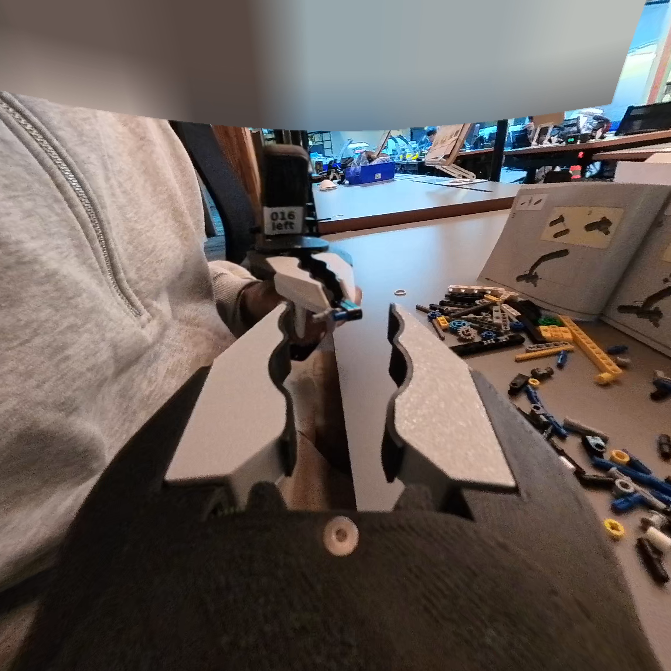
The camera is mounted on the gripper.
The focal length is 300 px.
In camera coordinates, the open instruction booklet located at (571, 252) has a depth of 300 mm.
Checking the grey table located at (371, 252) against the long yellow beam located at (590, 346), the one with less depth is the long yellow beam.
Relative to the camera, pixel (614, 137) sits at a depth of 2305 mm.
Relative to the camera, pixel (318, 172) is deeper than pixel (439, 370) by 2800 mm.
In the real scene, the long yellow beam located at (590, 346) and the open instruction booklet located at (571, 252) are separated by 106 mm, point to point.
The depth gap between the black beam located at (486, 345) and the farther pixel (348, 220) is 553 mm.
